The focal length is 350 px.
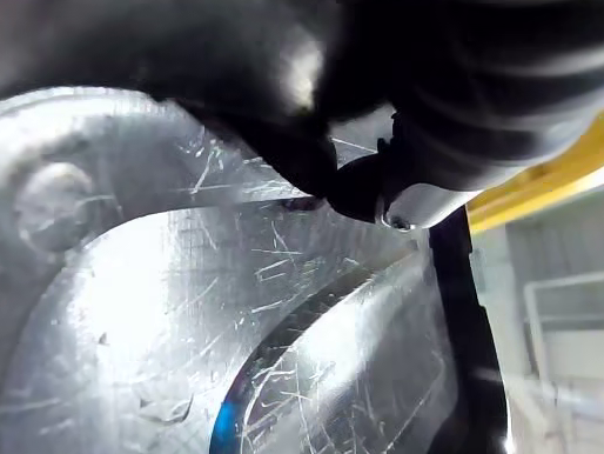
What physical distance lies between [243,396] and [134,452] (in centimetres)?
2.7

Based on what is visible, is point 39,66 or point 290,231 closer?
point 39,66

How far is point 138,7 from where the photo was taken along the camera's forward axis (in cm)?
5.9

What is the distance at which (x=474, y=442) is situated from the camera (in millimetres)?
213

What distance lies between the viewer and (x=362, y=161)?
0.280 ft

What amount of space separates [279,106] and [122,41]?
0.035 metres

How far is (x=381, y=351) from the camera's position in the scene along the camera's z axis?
138 millimetres

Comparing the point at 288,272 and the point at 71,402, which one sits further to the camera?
the point at 288,272

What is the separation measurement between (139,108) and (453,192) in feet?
0.214

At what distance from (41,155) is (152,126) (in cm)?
2.1

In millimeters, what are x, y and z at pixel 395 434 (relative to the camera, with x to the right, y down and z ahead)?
(38, 84, 147)

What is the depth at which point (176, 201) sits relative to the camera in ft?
0.255

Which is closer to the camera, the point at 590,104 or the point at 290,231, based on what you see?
the point at 590,104

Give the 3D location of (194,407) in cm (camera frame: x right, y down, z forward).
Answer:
(-2.5, 4.1, 8.1)

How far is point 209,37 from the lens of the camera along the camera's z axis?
2.64 inches

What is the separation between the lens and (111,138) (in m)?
0.067

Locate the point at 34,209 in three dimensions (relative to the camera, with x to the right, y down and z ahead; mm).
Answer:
(-46, -3, 59)

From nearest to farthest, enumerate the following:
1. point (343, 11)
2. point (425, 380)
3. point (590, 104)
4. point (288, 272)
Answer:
point (590, 104) → point (343, 11) → point (288, 272) → point (425, 380)

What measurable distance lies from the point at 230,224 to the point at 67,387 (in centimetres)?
4.7

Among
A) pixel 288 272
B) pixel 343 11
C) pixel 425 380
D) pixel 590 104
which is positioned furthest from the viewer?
pixel 425 380

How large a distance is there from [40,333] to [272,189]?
0.194 feet

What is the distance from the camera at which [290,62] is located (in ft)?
0.251

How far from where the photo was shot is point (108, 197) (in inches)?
2.66
